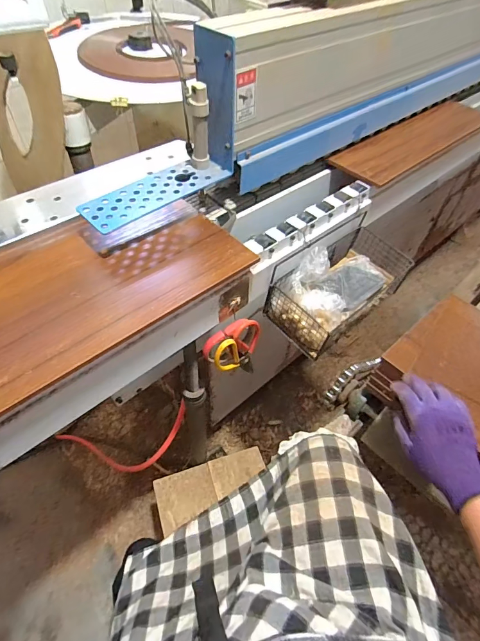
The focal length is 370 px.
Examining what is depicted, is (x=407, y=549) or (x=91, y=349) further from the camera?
(x=407, y=549)

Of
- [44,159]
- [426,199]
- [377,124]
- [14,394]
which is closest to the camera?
[14,394]

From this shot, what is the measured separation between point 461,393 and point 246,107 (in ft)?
1.74

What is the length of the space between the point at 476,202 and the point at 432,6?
5.669ft

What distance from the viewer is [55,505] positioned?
1185 mm

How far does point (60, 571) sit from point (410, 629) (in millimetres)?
1022

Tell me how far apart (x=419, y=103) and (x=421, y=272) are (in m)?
1.27

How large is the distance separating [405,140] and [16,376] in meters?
0.87

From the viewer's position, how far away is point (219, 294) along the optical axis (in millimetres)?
556

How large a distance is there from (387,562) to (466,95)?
1211 mm

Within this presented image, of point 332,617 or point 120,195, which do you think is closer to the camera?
point 332,617

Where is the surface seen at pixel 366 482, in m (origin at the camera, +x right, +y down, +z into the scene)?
(0.192, 0.245, 0.565)

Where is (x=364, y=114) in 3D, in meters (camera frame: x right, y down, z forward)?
(0.250, -0.416, 0.750)

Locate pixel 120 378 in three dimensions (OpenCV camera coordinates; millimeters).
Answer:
(-167, 81, 522)

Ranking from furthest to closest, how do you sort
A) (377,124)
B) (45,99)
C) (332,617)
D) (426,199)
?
(426,199) → (45,99) → (377,124) → (332,617)

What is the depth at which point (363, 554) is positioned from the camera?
1.583 feet

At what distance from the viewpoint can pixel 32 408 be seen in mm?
436

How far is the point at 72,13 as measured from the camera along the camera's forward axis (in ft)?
4.22

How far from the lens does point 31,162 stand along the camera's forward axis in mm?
1117

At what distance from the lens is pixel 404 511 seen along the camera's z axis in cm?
124.8

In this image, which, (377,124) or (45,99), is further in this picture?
(45,99)

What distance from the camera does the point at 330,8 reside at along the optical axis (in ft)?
1.89

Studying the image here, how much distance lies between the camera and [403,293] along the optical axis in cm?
192.6
